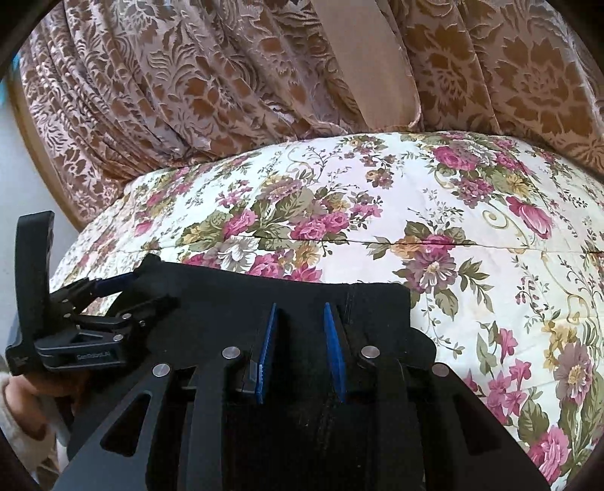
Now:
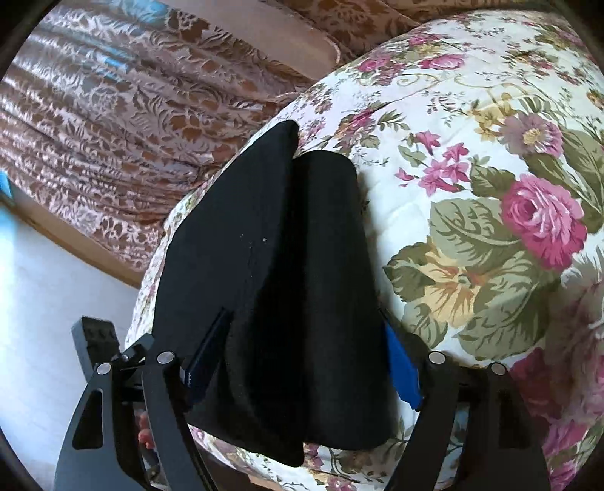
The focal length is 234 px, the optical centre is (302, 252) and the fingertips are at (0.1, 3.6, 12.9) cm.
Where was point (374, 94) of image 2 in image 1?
[455, 212]
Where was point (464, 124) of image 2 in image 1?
[539, 336]
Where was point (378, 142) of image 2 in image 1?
[455, 310]
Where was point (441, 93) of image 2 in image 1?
[529, 272]
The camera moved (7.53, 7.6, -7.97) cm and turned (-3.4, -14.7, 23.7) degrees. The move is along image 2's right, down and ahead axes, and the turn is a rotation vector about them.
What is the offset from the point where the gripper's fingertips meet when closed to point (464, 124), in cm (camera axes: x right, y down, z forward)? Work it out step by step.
Match in image 1: (539, 336)
Lens distortion: too large to triangulate
Depth ≈ 12.3 cm
Right of the camera ≈ 12.1 cm
Down from the camera ≈ -9.6 cm
From the fingertips = (right, down, depth) - fingertips = (12.1, -9.6, 12.3) - (0.1, 3.6, 12.9) = (12.0, -13.2, -0.6) cm
Between the fingers? no
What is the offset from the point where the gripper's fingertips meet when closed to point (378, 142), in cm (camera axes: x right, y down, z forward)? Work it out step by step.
Match in image 1: (455, 310)
Lens distortion: too large to triangulate
Depth ≈ 18.1 cm
Right of the camera ≈ 6.6 cm
Down from the camera ≈ -9.6 cm
From the fingertips = (right, down, depth) - fingertips = (6.6, -9.6, 18.1) - (0.1, 3.6, 12.9) = (6.5, -13.2, 5.2) cm
Between the fingers? no
